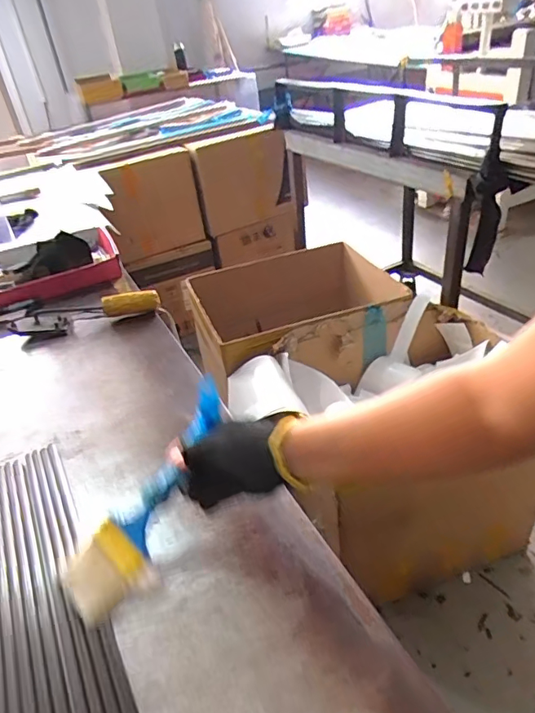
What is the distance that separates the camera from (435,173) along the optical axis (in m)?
1.422

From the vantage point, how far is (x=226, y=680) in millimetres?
418

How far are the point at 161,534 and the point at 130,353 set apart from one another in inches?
14.61

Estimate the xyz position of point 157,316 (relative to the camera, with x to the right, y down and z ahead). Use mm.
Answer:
(-197, -72, 912)

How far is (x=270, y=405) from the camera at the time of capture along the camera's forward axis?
109.4 cm

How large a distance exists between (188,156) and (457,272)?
1273mm

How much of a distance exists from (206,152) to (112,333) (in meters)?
1.503

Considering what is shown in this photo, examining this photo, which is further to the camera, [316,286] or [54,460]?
[316,286]

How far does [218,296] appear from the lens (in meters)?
1.567

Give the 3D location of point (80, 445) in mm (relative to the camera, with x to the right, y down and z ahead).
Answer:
(-248, 118, 673)

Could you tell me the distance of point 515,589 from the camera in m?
1.204

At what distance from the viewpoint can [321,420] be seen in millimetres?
457

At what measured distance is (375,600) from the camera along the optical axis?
1190 millimetres

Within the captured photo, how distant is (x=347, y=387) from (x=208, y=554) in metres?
0.853

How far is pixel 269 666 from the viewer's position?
423 mm

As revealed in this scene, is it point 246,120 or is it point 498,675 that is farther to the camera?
point 246,120

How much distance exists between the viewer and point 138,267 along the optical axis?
6.718 ft

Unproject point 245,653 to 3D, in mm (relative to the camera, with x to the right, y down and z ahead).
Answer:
(-18, 254, 435)

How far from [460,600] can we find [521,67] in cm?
230.9

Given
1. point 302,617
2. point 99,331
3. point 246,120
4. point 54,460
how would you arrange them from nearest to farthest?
point 302,617, point 54,460, point 99,331, point 246,120

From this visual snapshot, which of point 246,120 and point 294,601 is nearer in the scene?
point 294,601

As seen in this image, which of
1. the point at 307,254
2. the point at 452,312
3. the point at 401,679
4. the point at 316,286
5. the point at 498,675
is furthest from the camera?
the point at 316,286

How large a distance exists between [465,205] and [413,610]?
38.15 inches
